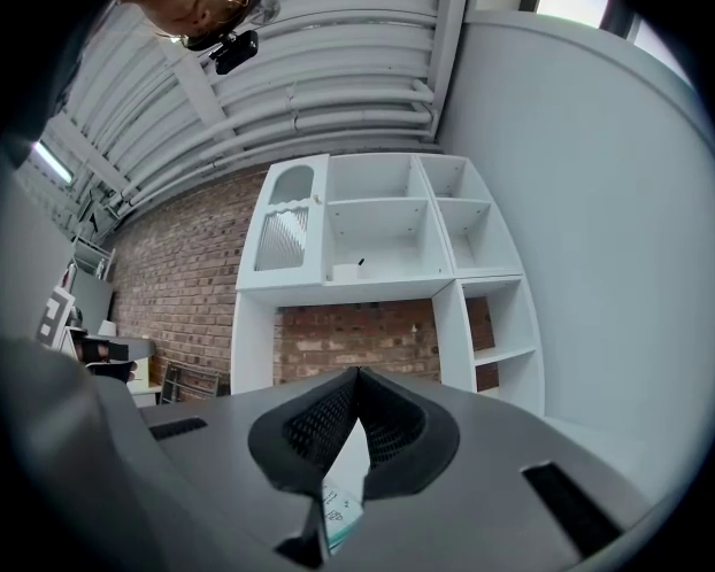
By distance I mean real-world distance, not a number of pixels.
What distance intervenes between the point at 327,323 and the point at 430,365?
1.643 ft

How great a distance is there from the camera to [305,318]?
2.576 ft

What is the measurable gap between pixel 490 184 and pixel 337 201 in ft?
2.530

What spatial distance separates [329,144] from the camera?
1181mm

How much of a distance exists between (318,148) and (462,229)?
1295 millimetres

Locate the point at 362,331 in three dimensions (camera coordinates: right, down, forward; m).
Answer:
(0.023, 0.202, 0.756)

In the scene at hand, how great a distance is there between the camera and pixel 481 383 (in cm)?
59.2

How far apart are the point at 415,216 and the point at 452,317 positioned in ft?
1.409

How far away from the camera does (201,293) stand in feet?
2.819

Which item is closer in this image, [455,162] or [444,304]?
[444,304]

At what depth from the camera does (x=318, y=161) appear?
0.679 m

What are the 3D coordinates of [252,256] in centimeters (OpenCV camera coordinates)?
(-36.0, -10.0, 54.0)

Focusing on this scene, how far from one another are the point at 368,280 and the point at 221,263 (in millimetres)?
974

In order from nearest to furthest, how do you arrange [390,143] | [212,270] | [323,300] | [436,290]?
[436,290]
[323,300]
[212,270]
[390,143]

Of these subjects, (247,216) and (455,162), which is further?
(247,216)

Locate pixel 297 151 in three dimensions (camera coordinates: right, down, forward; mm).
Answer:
(-515, -1139, 1208)

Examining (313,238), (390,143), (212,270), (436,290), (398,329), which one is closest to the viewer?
(313,238)

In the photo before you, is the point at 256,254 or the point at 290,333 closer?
the point at 256,254

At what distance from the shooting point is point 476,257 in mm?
717

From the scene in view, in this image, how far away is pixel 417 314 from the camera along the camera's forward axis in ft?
2.510

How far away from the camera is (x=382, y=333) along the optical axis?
74.8 centimetres

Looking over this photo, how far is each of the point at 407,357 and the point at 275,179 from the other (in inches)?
38.70

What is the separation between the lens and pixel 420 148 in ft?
3.917
